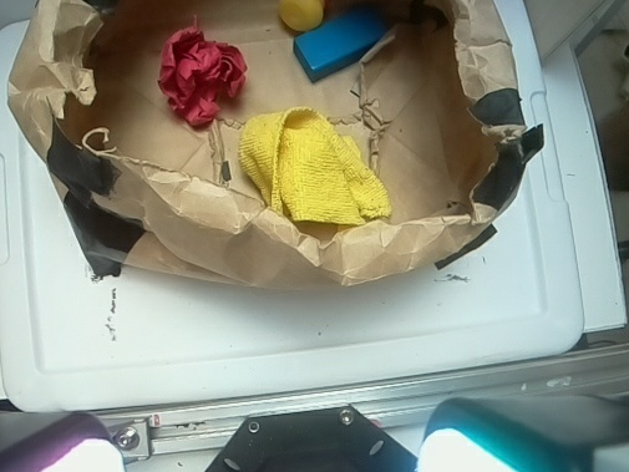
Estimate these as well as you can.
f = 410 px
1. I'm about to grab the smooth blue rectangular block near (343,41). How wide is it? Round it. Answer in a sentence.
Side to side, the width of the smooth blue rectangular block near (343,41) is about 0.03m.
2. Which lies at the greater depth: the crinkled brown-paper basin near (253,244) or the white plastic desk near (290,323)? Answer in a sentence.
As for the crinkled brown-paper basin near (253,244) and the white plastic desk near (290,323), the farther away is the white plastic desk.
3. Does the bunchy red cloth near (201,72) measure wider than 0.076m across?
no
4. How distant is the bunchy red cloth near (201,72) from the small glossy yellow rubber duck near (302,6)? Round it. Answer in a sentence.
A straight line from the small glossy yellow rubber duck near (302,6) to the bunchy red cloth near (201,72) would be 0.09m long.
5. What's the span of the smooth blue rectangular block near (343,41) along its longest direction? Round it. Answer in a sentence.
The physical length of the smooth blue rectangular block near (343,41) comes to roughly 0.07m.
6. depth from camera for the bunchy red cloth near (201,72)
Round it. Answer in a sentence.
As far as I can tell, the bunchy red cloth near (201,72) is 0.25m from the camera.
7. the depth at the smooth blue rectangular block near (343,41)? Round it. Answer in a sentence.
From the lens, the smooth blue rectangular block near (343,41) is about 0.28m away.
